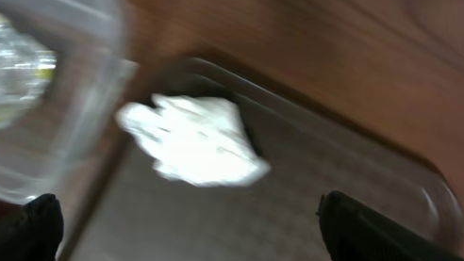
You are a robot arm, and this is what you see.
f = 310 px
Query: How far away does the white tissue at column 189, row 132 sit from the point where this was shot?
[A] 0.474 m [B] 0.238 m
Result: [B] 0.238 m
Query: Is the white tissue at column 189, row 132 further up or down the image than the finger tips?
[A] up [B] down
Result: [A] up
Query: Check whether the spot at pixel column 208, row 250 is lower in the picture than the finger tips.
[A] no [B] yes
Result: [B] yes
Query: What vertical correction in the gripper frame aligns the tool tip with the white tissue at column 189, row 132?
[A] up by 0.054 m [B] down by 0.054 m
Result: [B] down by 0.054 m
